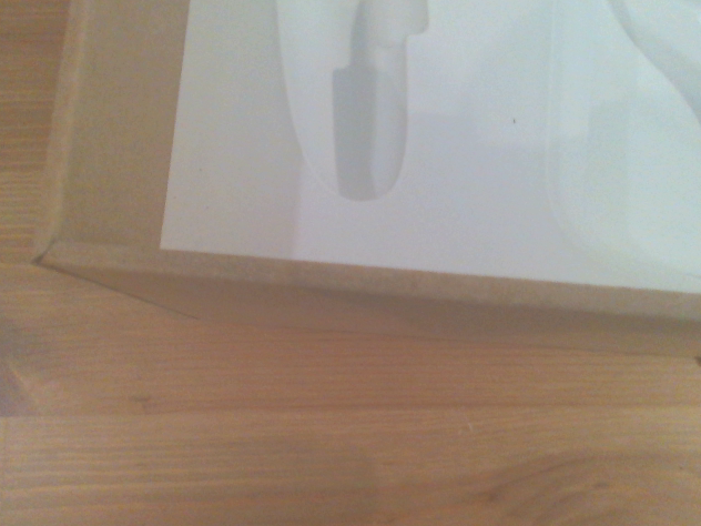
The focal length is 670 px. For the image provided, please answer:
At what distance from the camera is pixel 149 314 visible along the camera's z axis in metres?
0.26

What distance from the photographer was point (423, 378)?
25.3 cm

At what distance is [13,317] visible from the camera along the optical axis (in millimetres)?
261

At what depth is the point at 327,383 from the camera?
9.97 inches

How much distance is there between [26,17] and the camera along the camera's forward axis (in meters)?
0.29

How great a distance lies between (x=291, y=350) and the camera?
256 millimetres

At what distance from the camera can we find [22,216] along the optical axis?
0.27m

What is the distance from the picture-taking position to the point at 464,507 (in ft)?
0.80

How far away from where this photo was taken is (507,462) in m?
0.25
